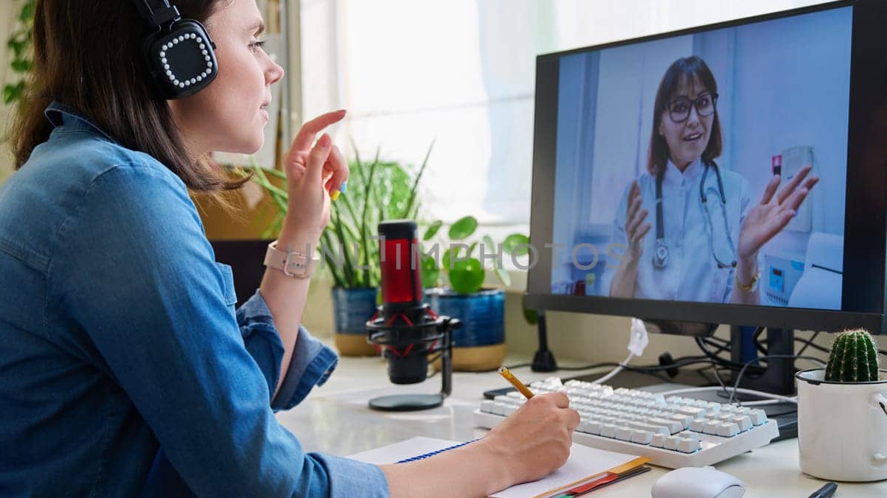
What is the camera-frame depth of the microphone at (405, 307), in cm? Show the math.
Edges: (413, 221), (413, 411)
True size across the line of sight ≈ 28.0 cm
Size in pixels = 411 - 221 = 190 px
Focal length ≈ 950 px
Distance from the camera = focal length · true size / size in pixels = 950 · 28.0 / 190 = 140.0 cm
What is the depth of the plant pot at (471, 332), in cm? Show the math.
Edges: (480, 290), (480, 372)
True size across the line of sight ≈ 14.1 cm
Size in pixels = 372 - 290 = 82 px
Distance from the camera = focal length · true size / size in pixels = 950 · 14.1 / 82 = 163.4 cm
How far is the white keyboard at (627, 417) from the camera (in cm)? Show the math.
Edges: (484, 400), (762, 446)
True size across the line of sight ≈ 29.5 cm
Size in pixels = √((762 - 484)² + (446 - 400)²) = 282 px
Distance from the camera = focal length · true size / size in pixels = 950 · 29.5 / 282 = 99.4 cm
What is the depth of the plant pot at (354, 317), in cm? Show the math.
Edges: (354, 287), (355, 356)
True size across the line of sight ≈ 13.4 cm
Size in pixels = √((355 - 354)² + (356 - 287)²) = 69 px
Distance from the camera = focal length · true size / size in pixels = 950 · 13.4 / 69 = 184.5 cm
